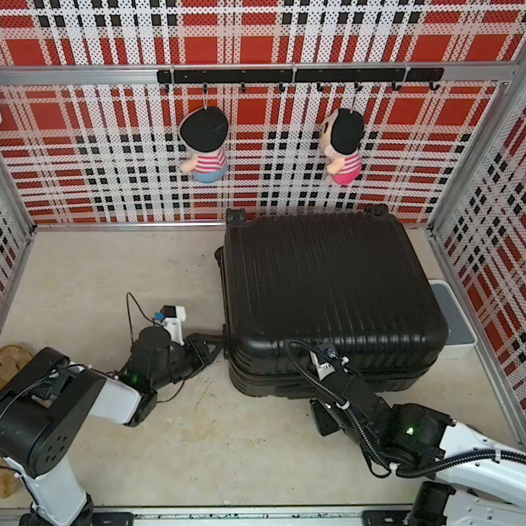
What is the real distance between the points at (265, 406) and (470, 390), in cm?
45.1
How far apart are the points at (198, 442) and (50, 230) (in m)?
0.771
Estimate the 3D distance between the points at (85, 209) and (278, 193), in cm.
55.8
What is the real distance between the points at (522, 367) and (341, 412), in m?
0.619
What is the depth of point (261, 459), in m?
0.845
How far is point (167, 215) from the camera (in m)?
1.284
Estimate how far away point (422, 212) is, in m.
1.250
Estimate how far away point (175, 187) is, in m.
1.207
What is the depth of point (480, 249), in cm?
108.7
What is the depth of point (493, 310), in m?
1.036
